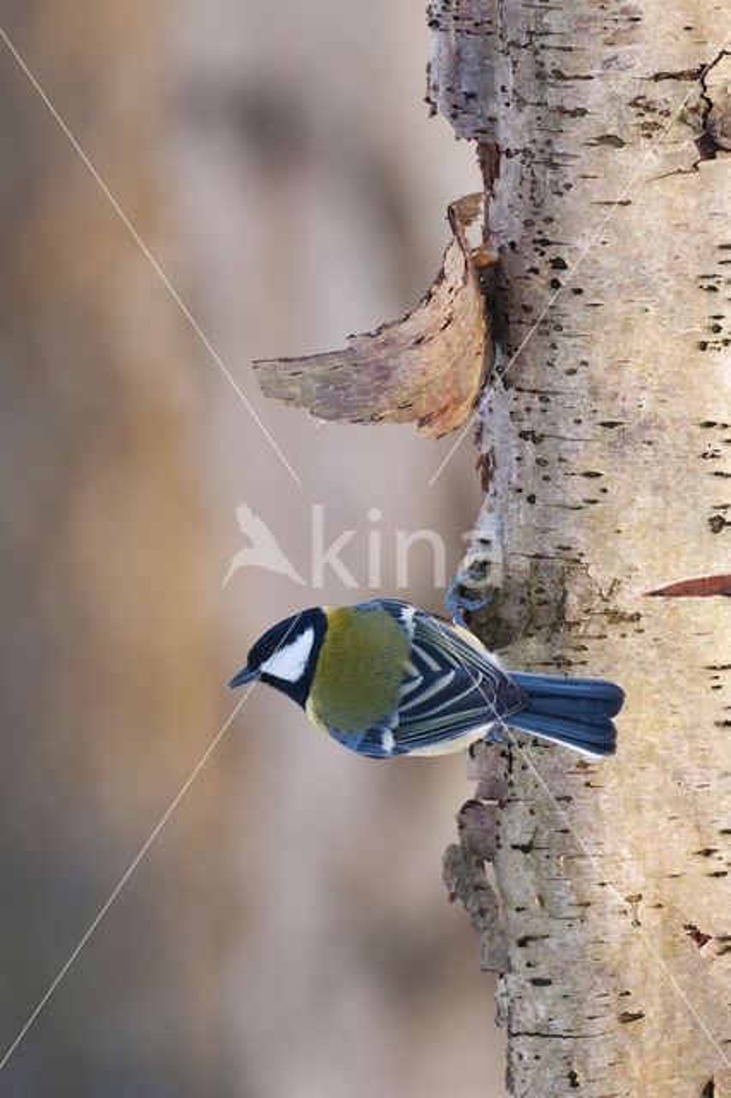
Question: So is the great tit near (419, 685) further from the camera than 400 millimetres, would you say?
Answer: yes

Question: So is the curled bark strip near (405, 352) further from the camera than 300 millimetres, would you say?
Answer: yes

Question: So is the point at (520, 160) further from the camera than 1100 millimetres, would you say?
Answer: no

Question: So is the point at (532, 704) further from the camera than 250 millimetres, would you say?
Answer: yes

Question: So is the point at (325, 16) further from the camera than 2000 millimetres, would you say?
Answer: no

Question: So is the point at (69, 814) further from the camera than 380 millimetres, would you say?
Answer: yes

